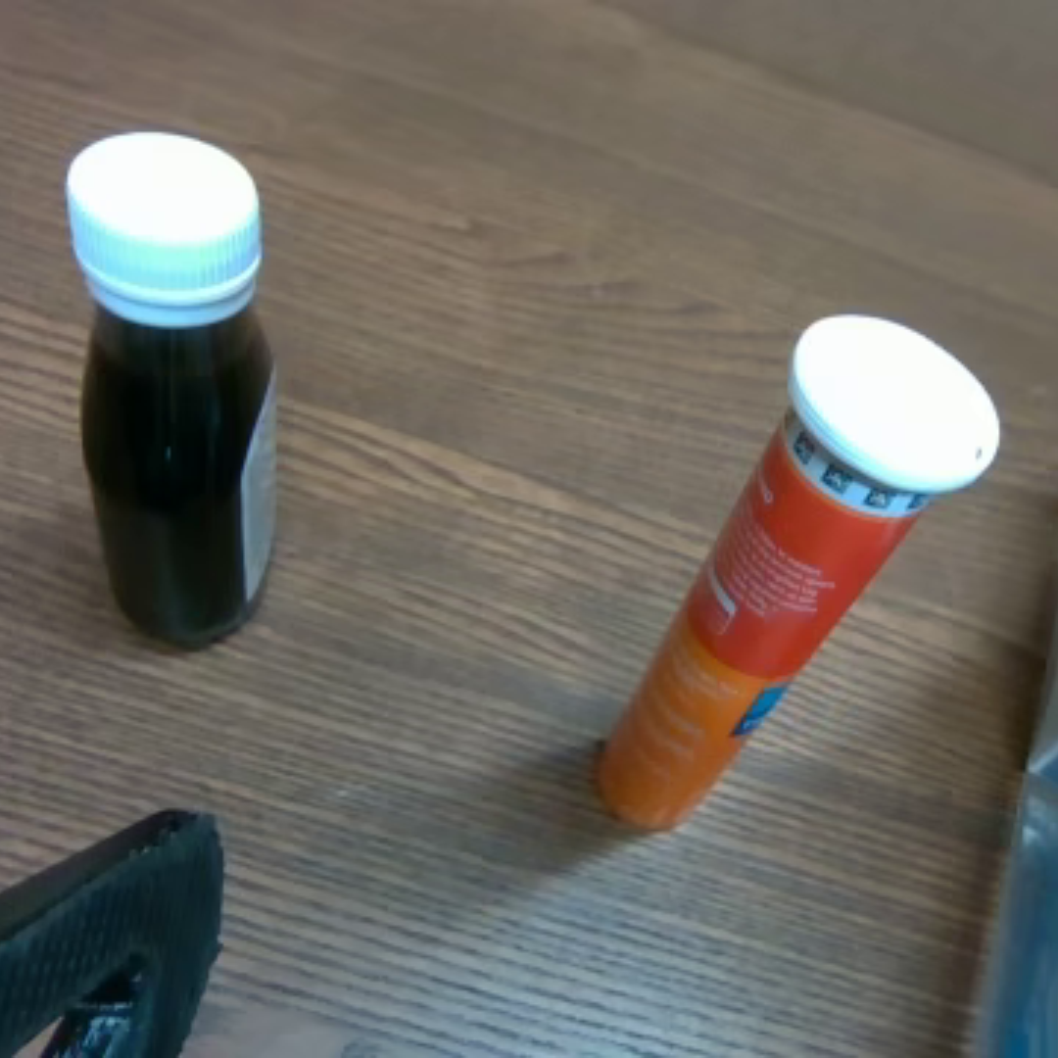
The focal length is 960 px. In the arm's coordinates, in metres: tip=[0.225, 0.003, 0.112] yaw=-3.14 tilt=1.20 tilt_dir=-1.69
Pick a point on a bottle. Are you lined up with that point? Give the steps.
Bottle: pixel (163, 195)
Where the gripper would land if lowered straight down: below the image
Offset right in the image ≈ -0.085 m
Offset up in the image ≈ 0.108 m
Image right, in the arm's axes = (cos(yaw), sin(yaw)) = (cos(-3.14), sin(-3.14)) = (-1.000, -0.002)
Image up, in the arm's axes = (-sin(yaw), cos(yaw)) = (0.002, -1.000)
Move = offset right * image right + offset up * image up = -0.085 * (-1.000, -0.002) + 0.108 * (0.002, -1.000) = (0.085, -0.108) m
Target = tip + move = (0.225, 0.003) + (0.085, -0.108) = (0.310, -0.105) m
Distance to move = sqrt(0.085^2 + (-0.108)^2) = 0.137 m
Lined up (within 0.02 m)? 0.137 >= 0.02, so no
